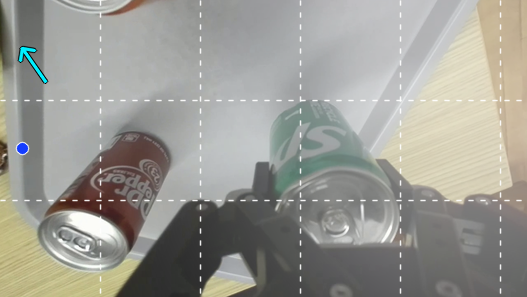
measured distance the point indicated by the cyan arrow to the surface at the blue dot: 0.09 metres
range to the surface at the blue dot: 0.26 metres
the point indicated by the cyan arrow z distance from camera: 0.22 metres
